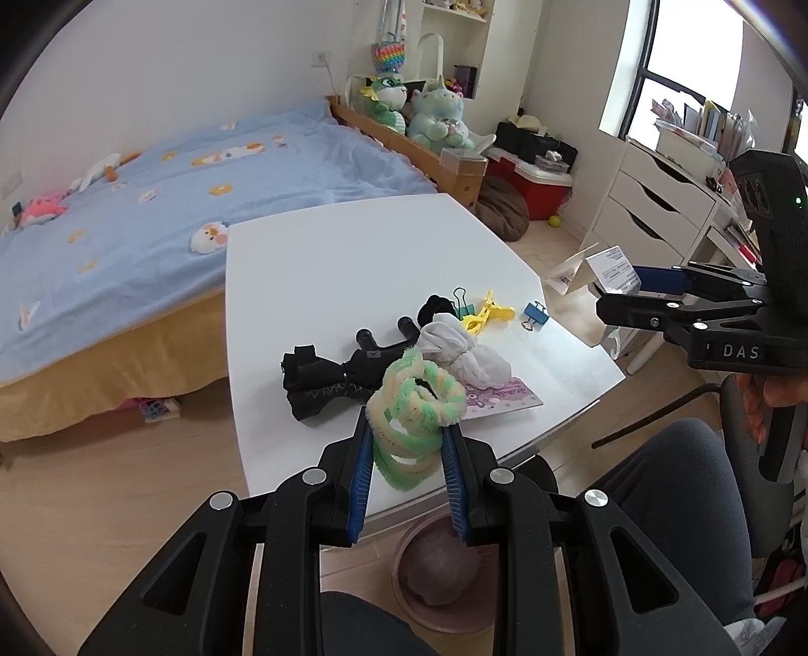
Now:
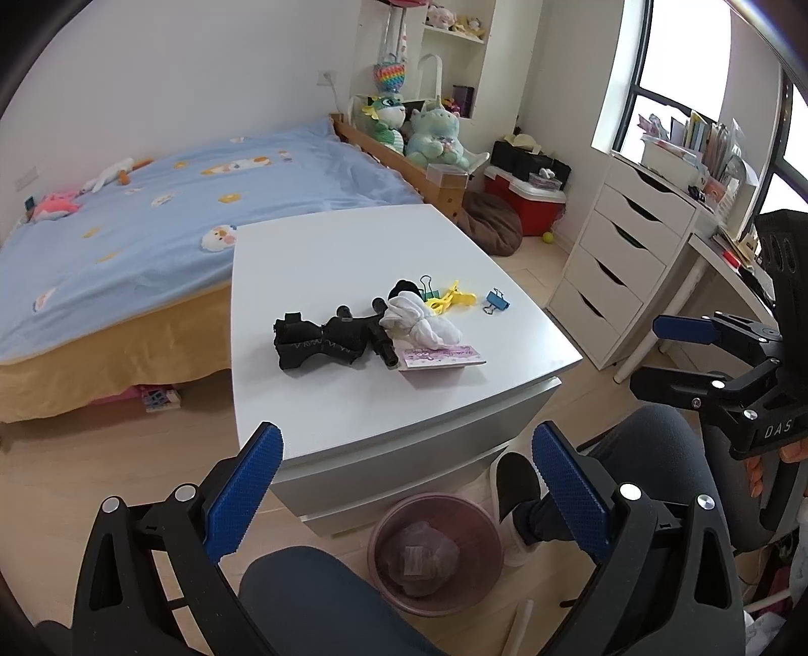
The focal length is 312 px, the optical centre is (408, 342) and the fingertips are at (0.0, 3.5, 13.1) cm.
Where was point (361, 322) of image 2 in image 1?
[389, 354]
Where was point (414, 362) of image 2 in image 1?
[466, 413]
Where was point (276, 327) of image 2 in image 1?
[285, 366]
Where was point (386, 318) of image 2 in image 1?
[420, 348]
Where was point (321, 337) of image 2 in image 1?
[344, 381]
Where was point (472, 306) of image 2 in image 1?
[510, 321]
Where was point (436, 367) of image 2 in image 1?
[488, 416]
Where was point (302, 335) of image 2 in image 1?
[319, 380]
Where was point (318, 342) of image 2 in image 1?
[340, 387]
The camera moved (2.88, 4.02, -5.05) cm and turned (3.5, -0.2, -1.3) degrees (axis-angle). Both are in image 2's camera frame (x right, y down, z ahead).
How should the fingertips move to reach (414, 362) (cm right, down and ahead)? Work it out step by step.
Same point in image 1: (466, 413)
Lens distortion: small
Without the rotation = (466, 413) rotated by (-3.5, 0.2, 1.3) degrees = (466, 435)
Parallax in y = 435 − 362 = 73 px
Pixels from centre = 435 − 342 = 93 px
Depth = (focal length × move down − pixels from centre × move ahead) ÷ parallax = (312 × 4.02 − 93 × (-5.05)) ÷ 73 = (1254.24 − (-469.65)) ÷ 73 = 1723.89 ÷ 73 = 23.6 cm
Right of the camera = (x − centre x) × depth ÷ focal length = (414 − 408) × 23.6 ÷ 312 = 0.5 cm
Down from the camera = (y − centre y) × depth ÷ focal length = (362 − 342) × 23.6 ÷ 312 = 1.5 cm
From the fingertips = (right, down, depth) − fingertips = (0.5, 1.5, 23.6) − (0.0, 3.5, 13.1) = (0.5, -2.0, 10.5) cm
Between the fingers? no
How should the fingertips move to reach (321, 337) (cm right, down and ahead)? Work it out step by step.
Same point in image 1: (344, 381)
Lens distortion: small
Without the rotation = (344, 381) rotated by (-3.5, 0.2, 1.3) degrees = (343, 399)
Parallax in y = 399 − 337 = 62 px
Pixels from centre = 399 − 342 = 57 px
Depth = (focal length × move down − pixels from centre × move ahead) ÷ parallax = (312 × 4.02 − 57 × (-5.05)) ÷ 62 = (1254.24 − (-287.85)) ÷ 62 = 1542.09 ÷ 62 = 24.9 cm
Right of the camera ≈ -7.1 cm
Down from the camera ≈ -0.4 cm
From the fingertips = (right, down, depth) − fingertips = (-7.1, -0.4, 24.9) − (0.0, 3.5, 13.1) = (-7.1, -3.9, 11.8) cm
Between the fingers? no
